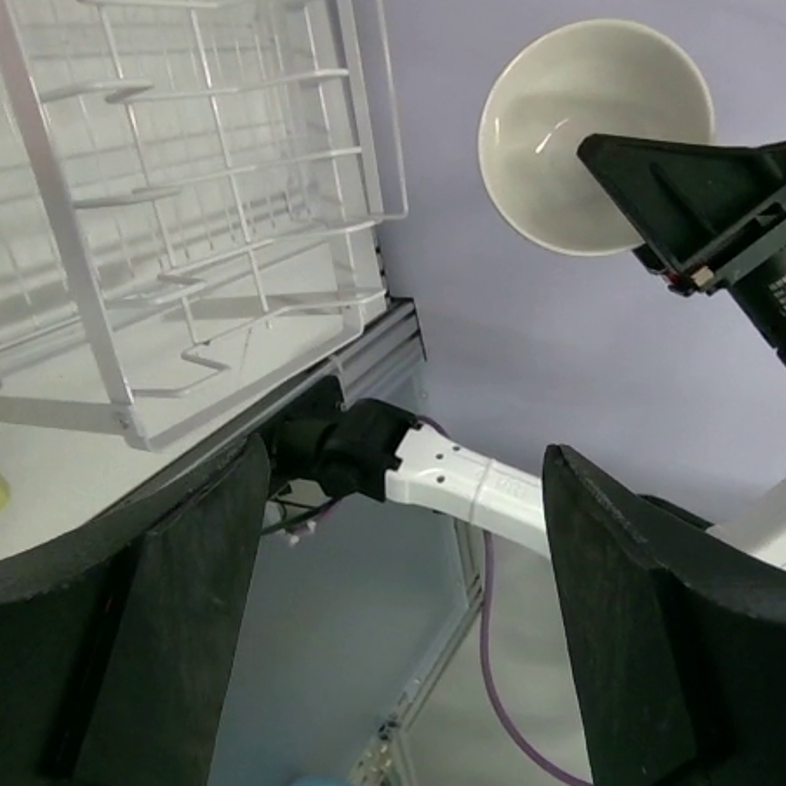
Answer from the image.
the cup at (x=604, y=73) L/R of the gripper	right
the cup at (x=604, y=73) offset from the jaw tips along pointing direction	0.260 metres
